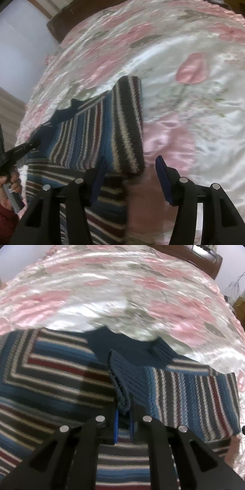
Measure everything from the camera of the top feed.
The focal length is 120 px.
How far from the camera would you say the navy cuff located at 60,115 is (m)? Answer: Around 0.385 m
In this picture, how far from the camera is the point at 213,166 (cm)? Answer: Around 9.5 cm
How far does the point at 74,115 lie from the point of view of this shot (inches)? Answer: Around 12.9 in
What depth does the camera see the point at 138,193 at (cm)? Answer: Around 13.4 cm
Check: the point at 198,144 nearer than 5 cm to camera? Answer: No
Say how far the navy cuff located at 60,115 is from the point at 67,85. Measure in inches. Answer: Around 6.5 in
